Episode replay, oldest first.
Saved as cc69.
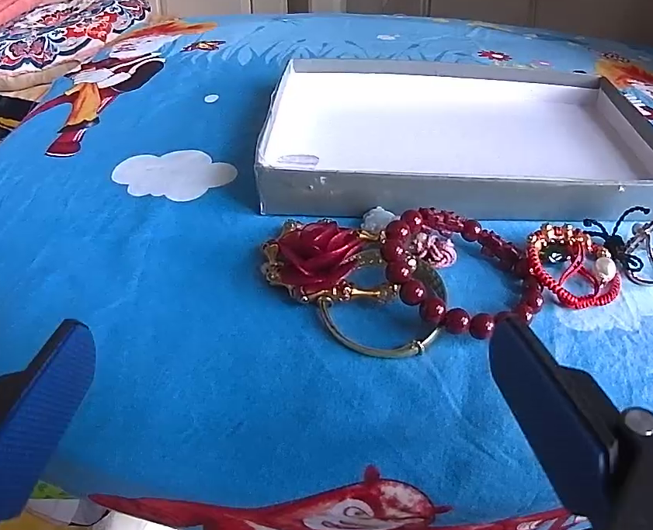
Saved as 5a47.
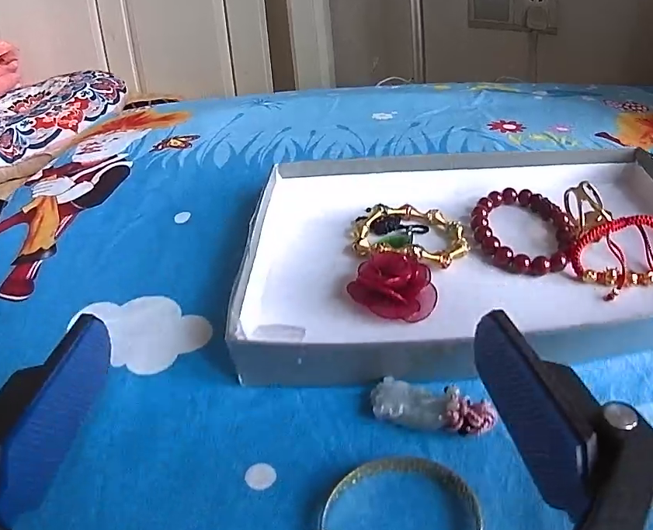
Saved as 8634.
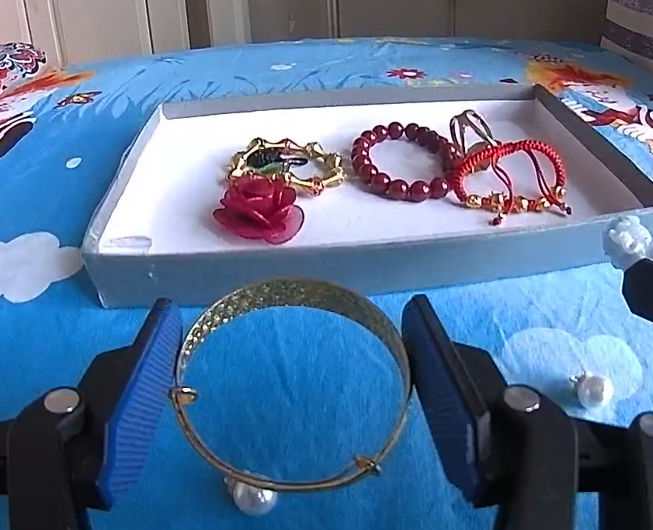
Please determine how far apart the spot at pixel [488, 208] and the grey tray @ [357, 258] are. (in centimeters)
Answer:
roughly 10.1cm
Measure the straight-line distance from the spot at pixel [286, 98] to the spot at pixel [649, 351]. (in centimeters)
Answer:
roughly 27.3cm
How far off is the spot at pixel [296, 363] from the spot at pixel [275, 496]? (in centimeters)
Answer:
roughly 6.0cm
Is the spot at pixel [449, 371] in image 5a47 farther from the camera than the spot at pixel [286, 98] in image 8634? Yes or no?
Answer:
no
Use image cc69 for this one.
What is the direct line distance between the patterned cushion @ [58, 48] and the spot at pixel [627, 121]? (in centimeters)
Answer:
roughly 77.5cm
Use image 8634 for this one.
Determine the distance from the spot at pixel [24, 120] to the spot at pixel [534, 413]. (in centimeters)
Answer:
roughly 46.8cm
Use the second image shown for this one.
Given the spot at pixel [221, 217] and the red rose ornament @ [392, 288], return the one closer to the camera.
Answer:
the red rose ornament @ [392, 288]
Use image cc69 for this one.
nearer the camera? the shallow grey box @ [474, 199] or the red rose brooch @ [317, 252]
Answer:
the red rose brooch
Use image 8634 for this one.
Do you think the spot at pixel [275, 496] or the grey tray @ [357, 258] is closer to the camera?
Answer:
the spot at pixel [275, 496]
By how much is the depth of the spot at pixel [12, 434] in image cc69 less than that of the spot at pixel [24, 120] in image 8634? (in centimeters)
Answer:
30.7cm
